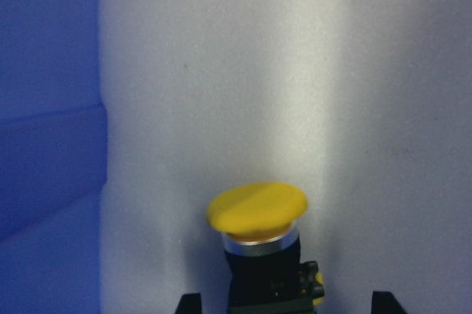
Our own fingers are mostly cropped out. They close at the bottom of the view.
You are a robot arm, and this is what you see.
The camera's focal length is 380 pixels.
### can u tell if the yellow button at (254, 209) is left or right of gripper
Left

